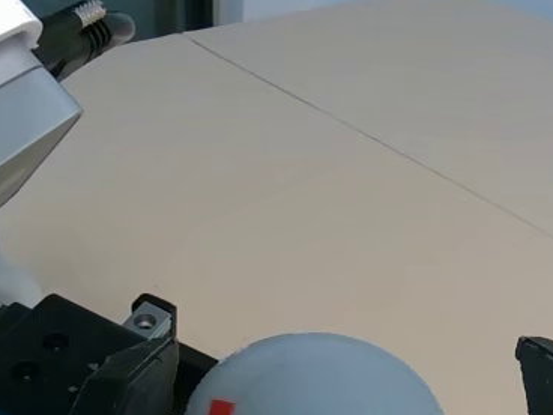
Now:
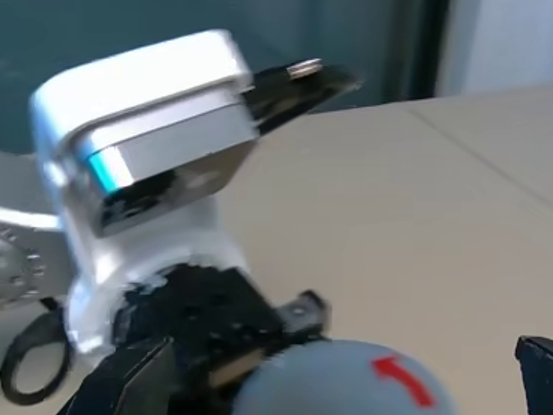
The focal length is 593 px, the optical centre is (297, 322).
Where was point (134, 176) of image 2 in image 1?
moved
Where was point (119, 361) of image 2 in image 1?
on the gripper
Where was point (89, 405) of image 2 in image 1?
on the gripper
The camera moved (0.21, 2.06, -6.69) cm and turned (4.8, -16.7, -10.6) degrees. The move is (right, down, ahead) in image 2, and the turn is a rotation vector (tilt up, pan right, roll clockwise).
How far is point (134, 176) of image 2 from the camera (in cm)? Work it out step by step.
Same point in image 1: it moved, so can't triangulate
Estimated depth ≈ 12.4 cm
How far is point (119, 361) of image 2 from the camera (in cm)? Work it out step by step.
Same point in image 1: it moves with the camera, so can't triangulate
Estimated depth ≈ 11.0 cm
